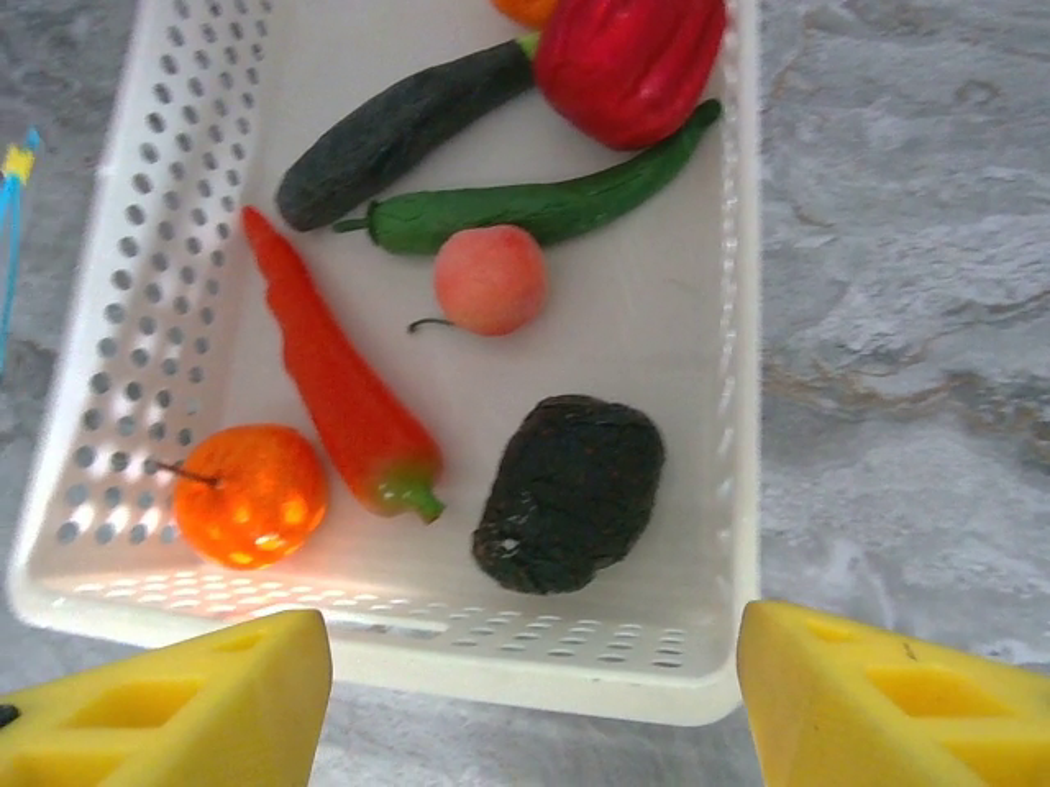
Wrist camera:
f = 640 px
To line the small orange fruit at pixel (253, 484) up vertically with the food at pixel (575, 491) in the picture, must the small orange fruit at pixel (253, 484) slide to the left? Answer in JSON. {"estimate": "no"}
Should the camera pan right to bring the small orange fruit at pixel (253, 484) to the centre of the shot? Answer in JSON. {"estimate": "no"}
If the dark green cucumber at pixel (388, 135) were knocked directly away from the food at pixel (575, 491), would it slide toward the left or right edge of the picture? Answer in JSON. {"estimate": "left"}
